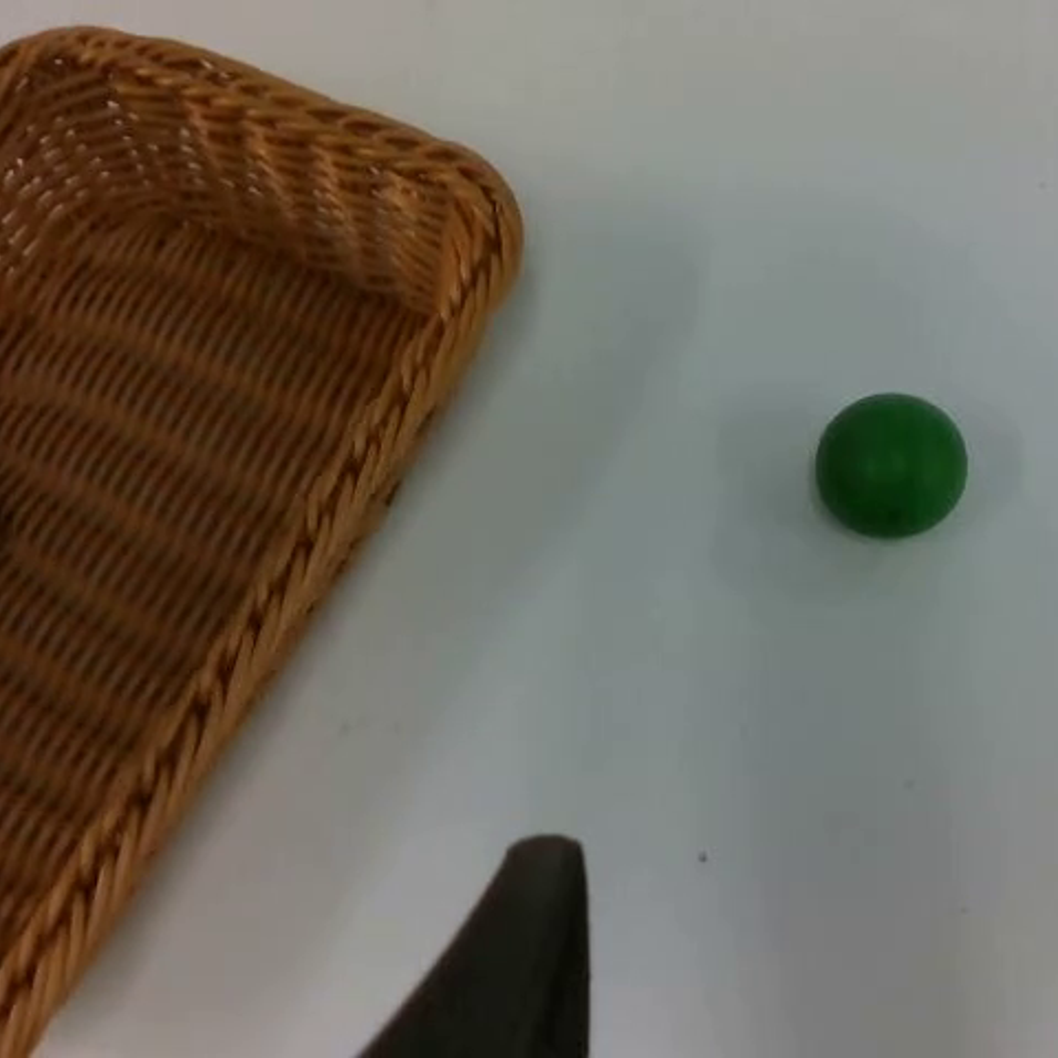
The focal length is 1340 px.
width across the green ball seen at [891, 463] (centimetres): 4.5
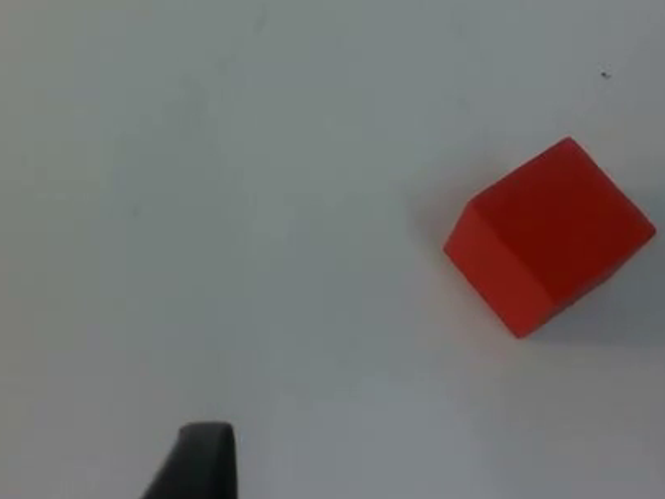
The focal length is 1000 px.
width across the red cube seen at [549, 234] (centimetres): 6.5
